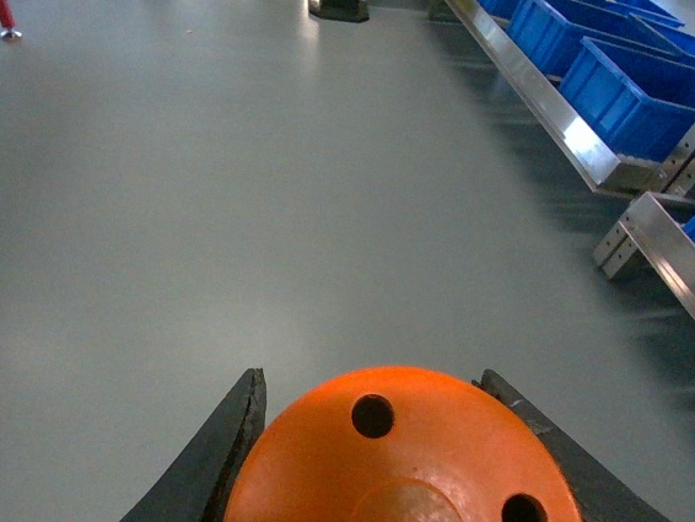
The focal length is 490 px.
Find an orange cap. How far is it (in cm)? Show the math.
Position in the image: (398, 463)
Opposite edges: (243, 464), (555, 464)
Apparent size = 555 - 243 = 312 px
Real size ≈ 4.2 cm
Depth = focal length × real size / apparent size = 490 × 4.2 / 312 = 6.6 cm
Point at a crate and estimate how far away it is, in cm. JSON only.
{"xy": [640, 101], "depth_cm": 128.9}
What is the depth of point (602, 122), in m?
1.418
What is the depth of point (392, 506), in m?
0.062
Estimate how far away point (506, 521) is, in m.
0.068
